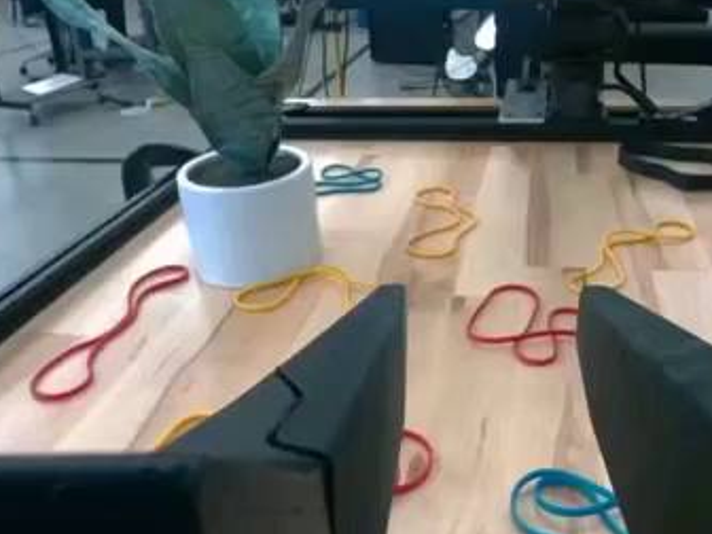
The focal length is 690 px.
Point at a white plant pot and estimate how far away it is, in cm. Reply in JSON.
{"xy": [248, 221], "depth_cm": 46.7}
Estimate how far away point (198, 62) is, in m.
0.442
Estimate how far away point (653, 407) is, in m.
0.077
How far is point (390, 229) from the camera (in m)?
0.555
